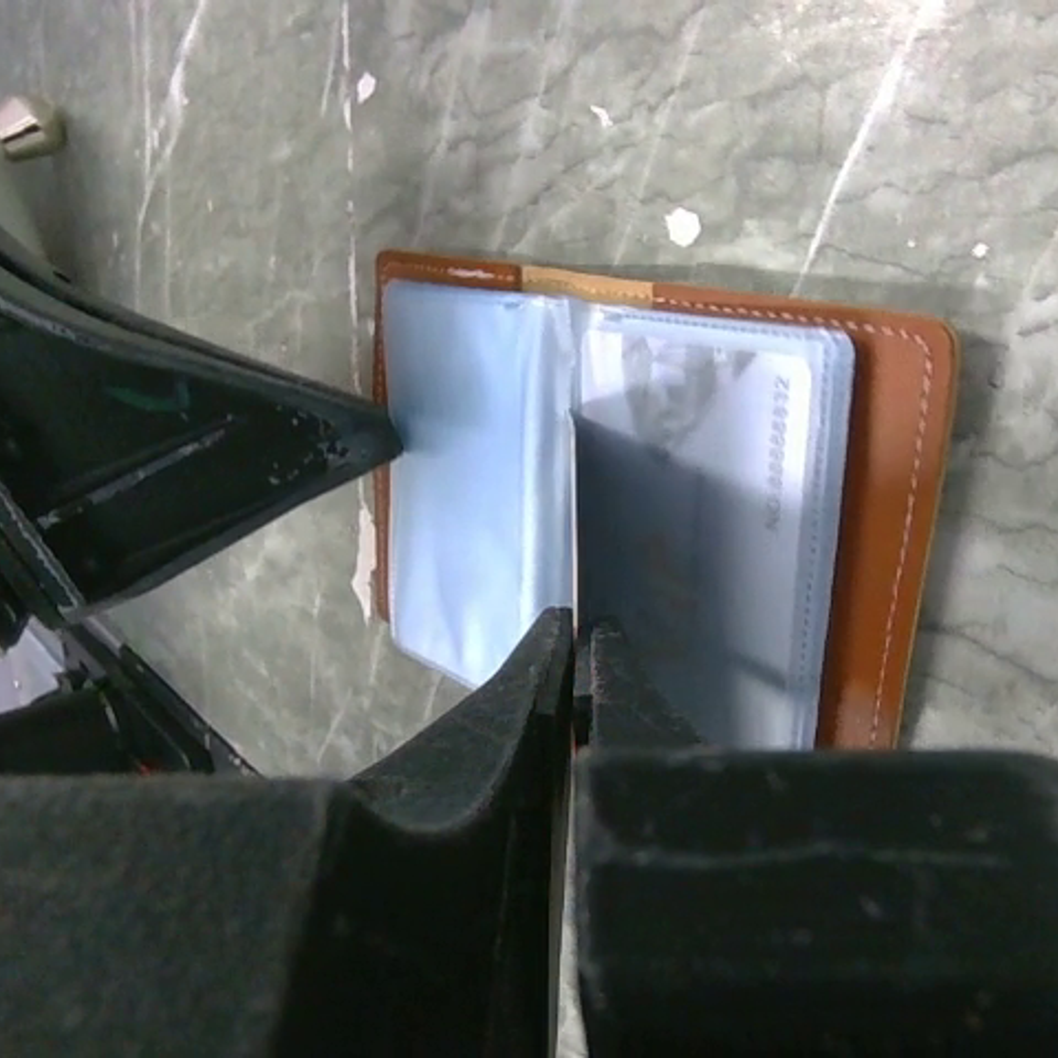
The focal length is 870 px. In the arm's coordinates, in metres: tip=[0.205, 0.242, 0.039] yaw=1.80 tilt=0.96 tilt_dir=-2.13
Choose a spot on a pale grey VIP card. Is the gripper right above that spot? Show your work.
Pale grey VIP card: pixel (710, 424)
Where the gripper would land: (675, 593)
Gap right in the image ≈ 0.007 m
Gap up in the image ≈ 0.032 m
Image right, in the arm's axes = (cos(yaw), sin(yaw)) = (cos(1.80), sin(1.80)) = (-0.227, 0.974)
Image up, in the arm's axes = (-sin(yaw), cos(yaw)) = (-0.974, -0.227)
Move = gap right × image right + gap up × image up = 0.007 × (-0.227, 0.974) + 0.032 × (-0.974, -0.227) = (-0.033, 0.000) m
New position = tip + move = (0.205, 0.242) + (-0.033, 0.000) = (0.172, 0.242) m
Length of the move = √((-0.033)² + 0.000²) = 0.033 m
Lined up (within 0.02 m)? 0.033 ≥ 0.02, so no
